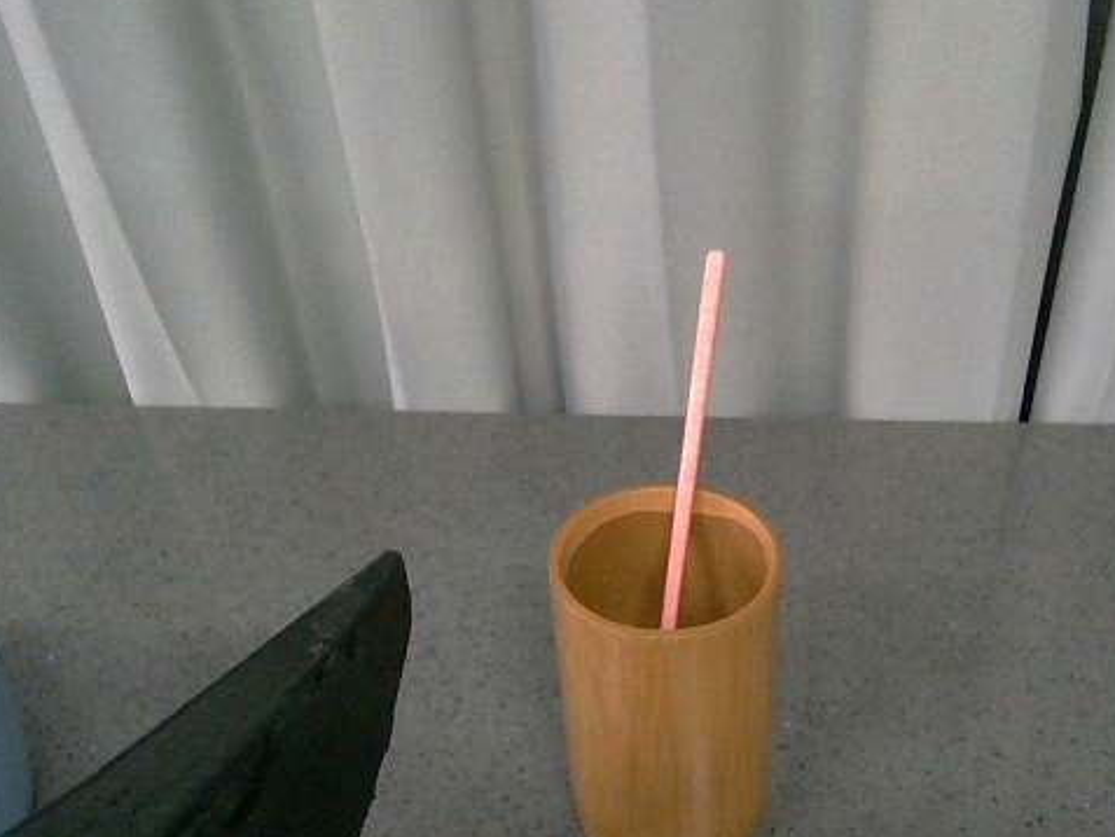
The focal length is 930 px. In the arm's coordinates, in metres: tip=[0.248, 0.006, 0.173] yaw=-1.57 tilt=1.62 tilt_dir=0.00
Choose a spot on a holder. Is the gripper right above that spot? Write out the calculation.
Holder: pixel (662, 725)
Spot straight below the gripper: below the picture
Gap right in the picture: about -0.025 m
Gap up in the picture: about 0.143 m
Picture right, in the arm's axes = (cos(yaw), sin(yaw)) = (cos(-1.57), sin(-1.57)) = (0.001, -1.000)
Picture up, in the arm's axes = (-sin(yaw), cos(yaw)) = (1.000, 0.001)
Move = gap right * picture right + gap up * picture up = -0.025 * (0.001, -1.000) + 0.143 * (1.000, 0.001) = (0.143, 0.025) m
Goal = tip + move = (0.248, 0.006) + (0.143, 0.025) = (0.391, 0.031) m
Length of the move = sqrt(0.143^2 + 0.025^2) = 0.145 m
Lined up (within 0.02 m)? 0.145 >= 0.02, so no
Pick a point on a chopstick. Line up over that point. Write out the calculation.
Chopstick: pixel (690, 433)
Spot straight below the gripper: below the picture
Gap right in the picture: about -0.014 m
Gap up in the picture: about 0.222 m
Picture right, in the arm's axes = (cos(yaw), sin(yaw)) = (cos(-1.57), sin(-1.57)) = (0.001, -1.000)
Picture up, in the arm's axes = (-sin(yaw), cos(yaw)) = (1.000, 0.001)
Move = gap right * picture right + gap up * picture up = -0.014 * (0.001, -1.000) + 0.222 * (1.000, 0.001) = (0.222, 0.014) m
Goal = tip + move = (0.248, 0.006) + (0.222, 0.014) = (0.470, 0.020) m
Length of the move = sqrt(0.222^2 + 0.014^2) = 0.222 m
Lined up to begin with (within 0.02 m)? 0.222 >= 0.02, so no
